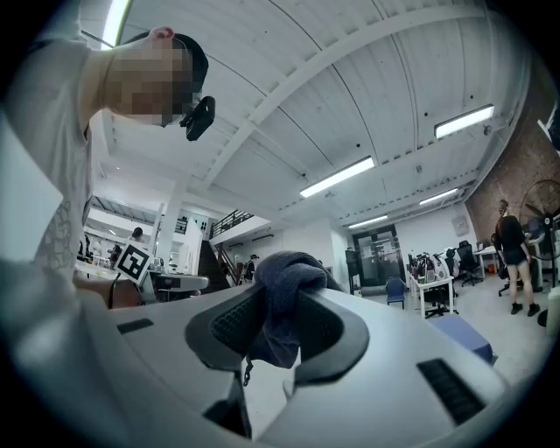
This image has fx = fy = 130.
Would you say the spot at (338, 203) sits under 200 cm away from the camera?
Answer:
No
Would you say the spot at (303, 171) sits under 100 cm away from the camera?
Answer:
No
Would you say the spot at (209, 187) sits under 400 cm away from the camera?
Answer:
Yes
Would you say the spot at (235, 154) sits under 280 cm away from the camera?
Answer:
Yes
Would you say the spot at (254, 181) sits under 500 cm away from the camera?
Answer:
Yes
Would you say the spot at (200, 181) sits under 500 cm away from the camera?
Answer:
Yes
